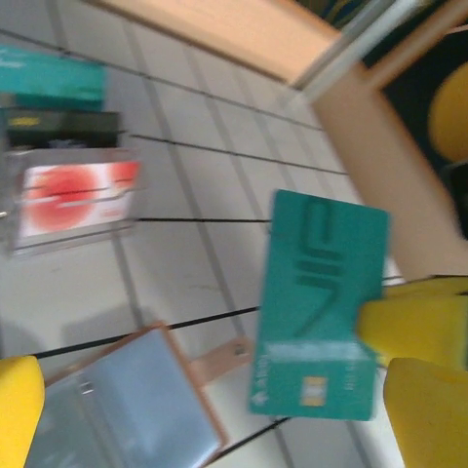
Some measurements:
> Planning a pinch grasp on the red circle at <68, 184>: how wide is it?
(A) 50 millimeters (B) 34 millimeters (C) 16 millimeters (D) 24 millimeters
A
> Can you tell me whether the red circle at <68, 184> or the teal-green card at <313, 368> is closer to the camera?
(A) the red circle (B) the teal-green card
B
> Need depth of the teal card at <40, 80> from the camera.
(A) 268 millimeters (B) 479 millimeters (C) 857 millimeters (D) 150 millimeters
A
